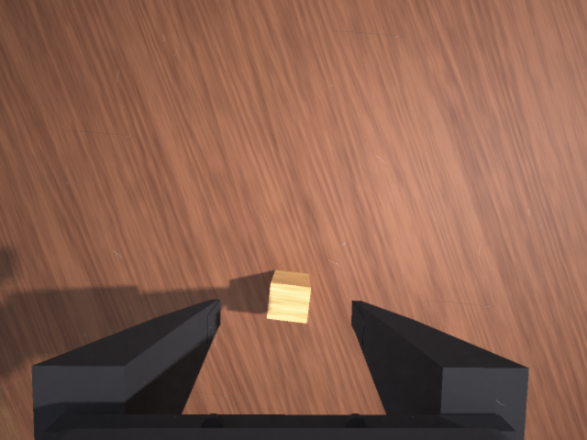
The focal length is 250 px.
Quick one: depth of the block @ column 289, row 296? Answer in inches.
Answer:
8.6 inches.
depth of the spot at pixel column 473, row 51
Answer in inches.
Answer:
10.0 inches.
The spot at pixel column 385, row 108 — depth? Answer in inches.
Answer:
10.1 inches.
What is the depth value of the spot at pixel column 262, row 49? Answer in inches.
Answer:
10.1 inches.
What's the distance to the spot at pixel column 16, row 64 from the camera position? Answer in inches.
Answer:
10.3 inches.
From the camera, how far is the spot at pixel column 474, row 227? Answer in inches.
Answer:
10.3 inches.
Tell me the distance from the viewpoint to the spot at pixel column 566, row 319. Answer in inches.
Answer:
10.4 inches.
